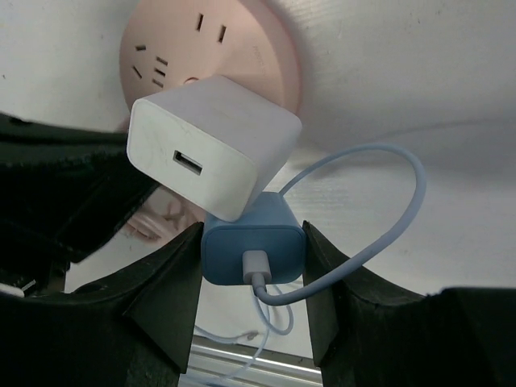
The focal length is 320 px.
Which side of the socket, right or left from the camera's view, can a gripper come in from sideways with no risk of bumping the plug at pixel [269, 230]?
Left
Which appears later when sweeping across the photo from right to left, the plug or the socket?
The socket
